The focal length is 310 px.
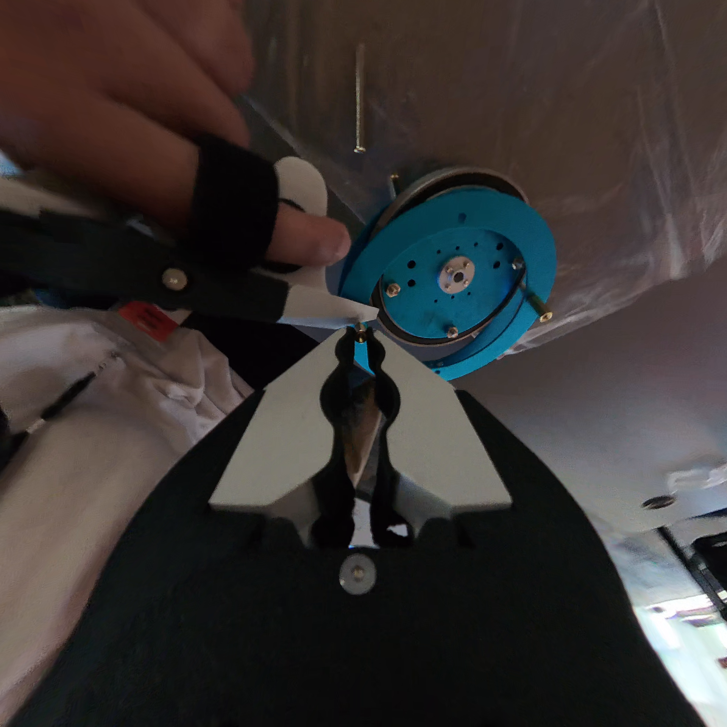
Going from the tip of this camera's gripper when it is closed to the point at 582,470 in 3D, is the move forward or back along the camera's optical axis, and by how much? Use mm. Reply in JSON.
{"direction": "forward", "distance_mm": 182}

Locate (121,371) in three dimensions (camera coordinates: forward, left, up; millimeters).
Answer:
(180, 143, -5)

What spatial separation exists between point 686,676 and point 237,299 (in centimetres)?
564.3

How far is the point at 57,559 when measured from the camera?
4.84 inches

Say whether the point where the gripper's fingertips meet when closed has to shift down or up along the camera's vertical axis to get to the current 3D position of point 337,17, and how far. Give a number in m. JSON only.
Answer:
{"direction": "up", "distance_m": 0.125}

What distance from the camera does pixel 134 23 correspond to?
0.067 m

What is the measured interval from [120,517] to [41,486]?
3.4cm

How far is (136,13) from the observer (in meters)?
0.068

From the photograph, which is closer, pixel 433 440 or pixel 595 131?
pixel 433 440

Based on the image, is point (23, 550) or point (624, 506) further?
point (624, 506)

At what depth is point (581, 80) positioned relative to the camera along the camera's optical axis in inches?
5.29

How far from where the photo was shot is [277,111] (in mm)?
142

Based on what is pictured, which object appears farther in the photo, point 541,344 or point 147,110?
point 541,344

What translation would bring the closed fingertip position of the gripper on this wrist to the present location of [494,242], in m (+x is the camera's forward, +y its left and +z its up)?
(0.000, -0.066, 0.045)

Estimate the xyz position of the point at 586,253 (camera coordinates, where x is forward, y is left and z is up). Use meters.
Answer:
(0.183, -0.134, 0.066)

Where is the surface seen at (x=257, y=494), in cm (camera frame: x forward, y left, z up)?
(6.6, 2.3, -2.8)

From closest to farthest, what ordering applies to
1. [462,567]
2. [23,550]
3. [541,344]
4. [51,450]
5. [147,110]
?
[462,567] → [147,110] → [23,550] → [51,450] → [541,344]

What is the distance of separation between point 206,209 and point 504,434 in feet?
0.323

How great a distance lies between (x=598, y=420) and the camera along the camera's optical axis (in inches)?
11.01

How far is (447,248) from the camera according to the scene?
0.148 meters

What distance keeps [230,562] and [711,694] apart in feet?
18.406

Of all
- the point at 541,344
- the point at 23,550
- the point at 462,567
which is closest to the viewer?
the point at 462,567

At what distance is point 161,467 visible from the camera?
0.174 meters

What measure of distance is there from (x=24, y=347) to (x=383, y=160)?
20.2 centimetres

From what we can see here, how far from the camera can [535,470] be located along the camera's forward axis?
7.1 centimetres

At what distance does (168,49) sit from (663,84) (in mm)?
195

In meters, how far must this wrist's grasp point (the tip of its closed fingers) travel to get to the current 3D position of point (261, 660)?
0.125
